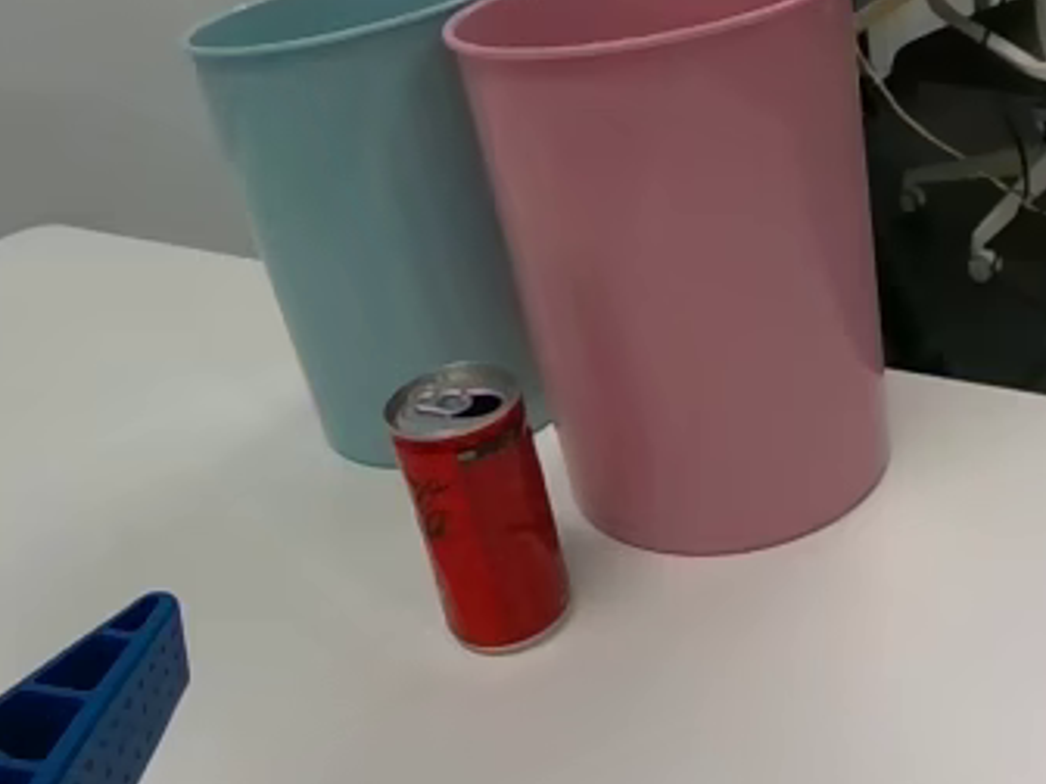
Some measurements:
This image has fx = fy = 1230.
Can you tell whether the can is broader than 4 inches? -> no
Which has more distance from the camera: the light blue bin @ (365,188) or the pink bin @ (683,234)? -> light blue bin
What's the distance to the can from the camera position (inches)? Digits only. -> 17.7
